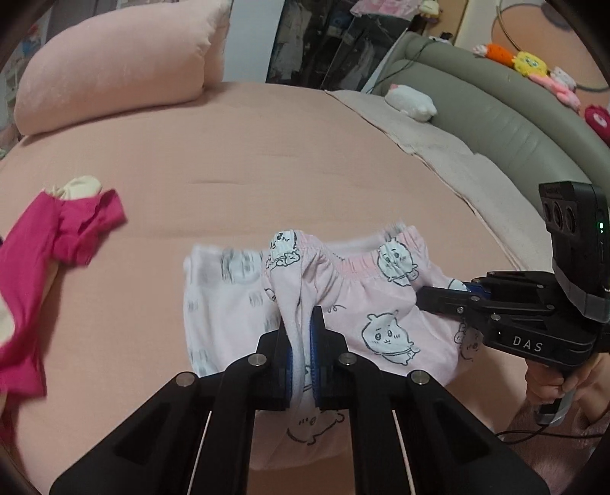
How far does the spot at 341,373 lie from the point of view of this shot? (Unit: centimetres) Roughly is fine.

I'd estimate 8 cm.

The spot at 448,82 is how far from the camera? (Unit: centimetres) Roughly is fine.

Depth: 78 cm.

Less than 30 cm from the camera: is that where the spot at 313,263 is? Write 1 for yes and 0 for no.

1

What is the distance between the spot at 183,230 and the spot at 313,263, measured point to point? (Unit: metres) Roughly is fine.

About 0.18 m, straight-line.

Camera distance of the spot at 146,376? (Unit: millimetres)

Somewhere near 143 mm.

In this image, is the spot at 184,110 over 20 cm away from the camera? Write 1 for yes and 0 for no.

1

